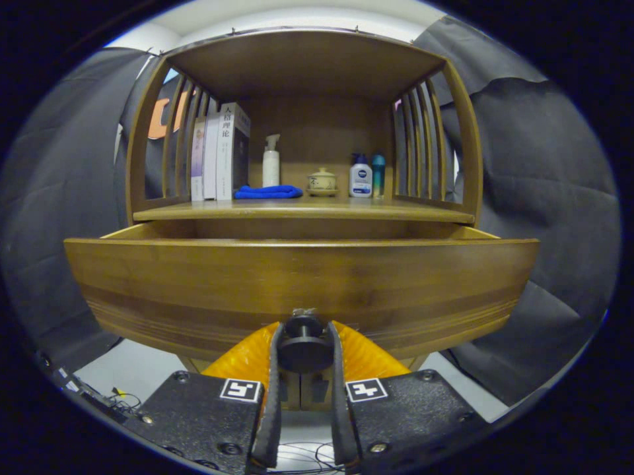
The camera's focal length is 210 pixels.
The distance between the lens and the pulled-out drawer seen at (300, 287) is 0.14 m.
The folded blue cloth seen at (268, 192) is farther from the camera than the surface at (185, 352) by 0.30 m.
The distance from the folded blue cloth seen at (268, 192) to the pump bottle seen at (271, 161) is 0.14 m.
Between the surface at (133, 281) and the lidded teacup seen at (321, 181), the more distant from the lens is the lidded teacup seen at (321, 181).
From the look of it, the pump bottle seen at (271, 161) is 0.51 m from the camera.
